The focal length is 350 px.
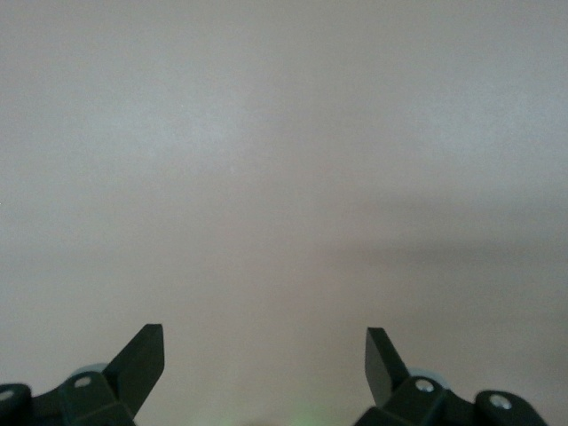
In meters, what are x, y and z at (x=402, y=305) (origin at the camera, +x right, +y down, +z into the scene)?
(0.214, 0.164, 0.634)

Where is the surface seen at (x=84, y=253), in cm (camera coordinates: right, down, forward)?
(-37.7, 6.8, 63.7)

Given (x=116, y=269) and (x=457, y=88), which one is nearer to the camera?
(x=457, y=88)

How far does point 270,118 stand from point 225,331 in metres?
0.401

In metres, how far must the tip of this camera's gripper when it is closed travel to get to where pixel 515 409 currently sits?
0.102

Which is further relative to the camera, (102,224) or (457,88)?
(102,224)

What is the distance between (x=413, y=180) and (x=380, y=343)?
515 mm

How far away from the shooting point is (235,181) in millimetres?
608

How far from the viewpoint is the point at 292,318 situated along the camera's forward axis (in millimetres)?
644

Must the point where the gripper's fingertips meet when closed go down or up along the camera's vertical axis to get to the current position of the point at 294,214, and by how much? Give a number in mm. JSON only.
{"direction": "up", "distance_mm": 67}

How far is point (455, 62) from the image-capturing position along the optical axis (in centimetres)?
56.8

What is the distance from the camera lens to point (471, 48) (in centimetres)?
56.4

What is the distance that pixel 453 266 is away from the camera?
24.41 inches

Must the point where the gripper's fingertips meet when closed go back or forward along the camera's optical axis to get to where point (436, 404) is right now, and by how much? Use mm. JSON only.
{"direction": "back", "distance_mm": 67}

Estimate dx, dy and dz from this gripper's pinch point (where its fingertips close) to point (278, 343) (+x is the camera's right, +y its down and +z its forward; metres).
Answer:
(-0.006, 0.179, 0.488)

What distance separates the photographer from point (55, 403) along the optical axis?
0.103 m

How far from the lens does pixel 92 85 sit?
0.590 m

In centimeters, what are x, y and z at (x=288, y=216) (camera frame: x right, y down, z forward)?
(0.4, 0.0, 61.5)

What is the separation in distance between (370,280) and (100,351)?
1.765 ft

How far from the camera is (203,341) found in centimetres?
65.6

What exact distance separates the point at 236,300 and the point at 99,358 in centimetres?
29.9

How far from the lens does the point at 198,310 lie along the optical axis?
647mm

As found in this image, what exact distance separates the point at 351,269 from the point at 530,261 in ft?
1.059

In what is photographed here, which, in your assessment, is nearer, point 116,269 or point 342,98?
point 342,98

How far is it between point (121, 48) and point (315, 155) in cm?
37.8
